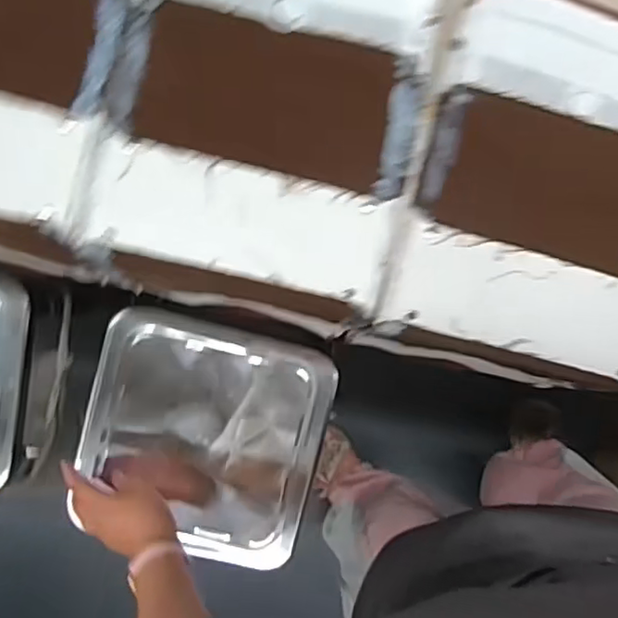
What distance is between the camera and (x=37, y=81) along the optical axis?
51.1 cm

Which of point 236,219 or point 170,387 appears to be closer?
point 236,219

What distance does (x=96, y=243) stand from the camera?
512 millimetres

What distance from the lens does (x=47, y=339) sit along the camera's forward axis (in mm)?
878

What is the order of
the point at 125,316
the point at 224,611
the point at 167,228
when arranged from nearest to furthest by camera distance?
the point at 167,228
the point at 224,611
the point at 125,316

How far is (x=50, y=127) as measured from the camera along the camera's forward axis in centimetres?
51.6

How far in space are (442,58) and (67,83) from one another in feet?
1.03

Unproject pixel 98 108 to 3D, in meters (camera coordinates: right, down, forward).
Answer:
(-0.170, -0.160, 0.518)

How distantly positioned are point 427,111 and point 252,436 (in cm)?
43.2

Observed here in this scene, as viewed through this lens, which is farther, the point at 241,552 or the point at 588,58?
the point at 241,552

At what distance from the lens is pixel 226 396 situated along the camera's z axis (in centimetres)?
76.9

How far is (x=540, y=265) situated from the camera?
54.0 cm

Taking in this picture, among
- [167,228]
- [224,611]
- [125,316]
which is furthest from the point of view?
[125,316]

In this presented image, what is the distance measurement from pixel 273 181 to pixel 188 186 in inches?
2.76

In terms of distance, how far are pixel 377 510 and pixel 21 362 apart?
0.51m

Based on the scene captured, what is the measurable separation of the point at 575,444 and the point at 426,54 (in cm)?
91.3

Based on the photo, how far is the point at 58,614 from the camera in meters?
1.52

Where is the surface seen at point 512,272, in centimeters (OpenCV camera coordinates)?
(17.7, -3.0, 53.1)

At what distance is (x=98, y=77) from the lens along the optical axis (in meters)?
0.52

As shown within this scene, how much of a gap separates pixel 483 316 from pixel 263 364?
0.32m

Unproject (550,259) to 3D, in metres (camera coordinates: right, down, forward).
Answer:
(0.213, -0.042, 0.543)

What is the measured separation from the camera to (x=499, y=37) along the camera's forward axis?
550mm

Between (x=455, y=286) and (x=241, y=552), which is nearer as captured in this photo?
(x=455, y=286)
